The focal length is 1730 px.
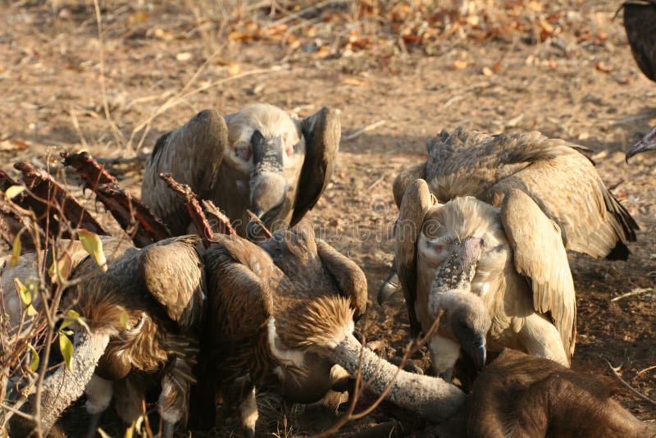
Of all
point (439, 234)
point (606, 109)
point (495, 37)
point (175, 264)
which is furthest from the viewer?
point (495, 37)

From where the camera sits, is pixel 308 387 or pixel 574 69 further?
pixel 574 69

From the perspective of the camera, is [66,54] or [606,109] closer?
[606,109]

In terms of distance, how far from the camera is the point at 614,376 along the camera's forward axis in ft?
27.0

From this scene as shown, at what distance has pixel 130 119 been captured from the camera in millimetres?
18328

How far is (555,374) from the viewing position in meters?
7.55

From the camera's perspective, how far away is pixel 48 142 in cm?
1702

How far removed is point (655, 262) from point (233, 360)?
16.6ft

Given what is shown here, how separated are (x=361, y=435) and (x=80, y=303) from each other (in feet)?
5.00

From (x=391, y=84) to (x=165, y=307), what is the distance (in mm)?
12013

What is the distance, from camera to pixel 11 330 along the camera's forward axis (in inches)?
306

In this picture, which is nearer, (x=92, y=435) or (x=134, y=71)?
(x=92, y=435)

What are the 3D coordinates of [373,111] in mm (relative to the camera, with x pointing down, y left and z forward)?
(-1158, -489, 18594)

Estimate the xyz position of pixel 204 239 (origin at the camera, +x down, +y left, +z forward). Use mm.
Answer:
(114, 675, 9461)

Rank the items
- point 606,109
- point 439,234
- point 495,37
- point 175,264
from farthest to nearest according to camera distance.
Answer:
1. point 495,37
2. point 606,109
3. point 439,234
4. point 175,264

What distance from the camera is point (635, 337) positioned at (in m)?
10.9

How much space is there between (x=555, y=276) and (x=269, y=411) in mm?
1791

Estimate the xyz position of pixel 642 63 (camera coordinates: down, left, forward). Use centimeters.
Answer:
(-143, -289, 1590)

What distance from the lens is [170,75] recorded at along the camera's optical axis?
808 inches

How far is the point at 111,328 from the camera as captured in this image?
7.87 meters

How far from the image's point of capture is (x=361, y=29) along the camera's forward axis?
21656 mm

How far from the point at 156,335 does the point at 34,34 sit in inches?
613

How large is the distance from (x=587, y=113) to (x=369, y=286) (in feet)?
21.2
